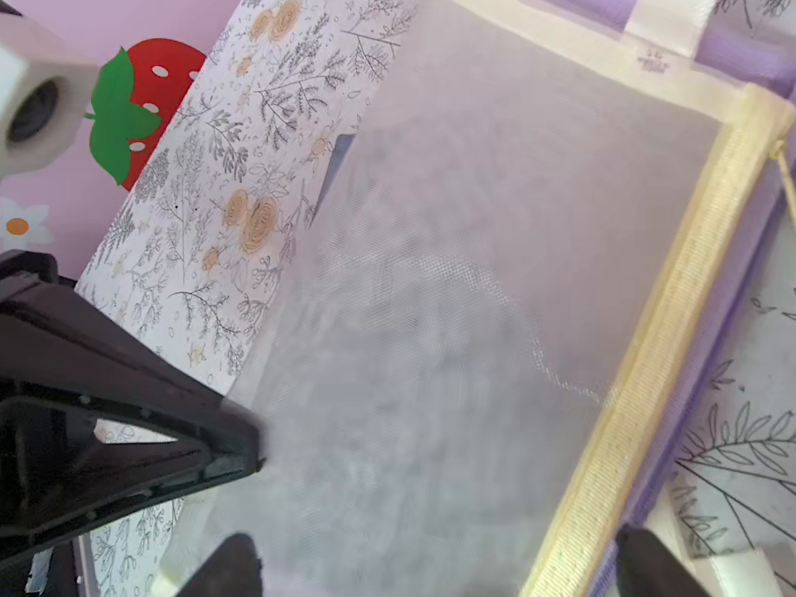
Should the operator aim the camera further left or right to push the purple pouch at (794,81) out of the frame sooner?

Left.

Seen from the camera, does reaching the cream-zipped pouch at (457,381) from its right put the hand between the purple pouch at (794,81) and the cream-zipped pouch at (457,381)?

Yes.

